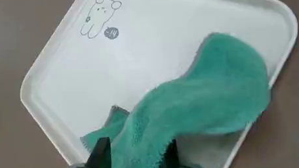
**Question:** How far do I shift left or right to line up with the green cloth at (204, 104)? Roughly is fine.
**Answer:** It's 4 cm to the right.

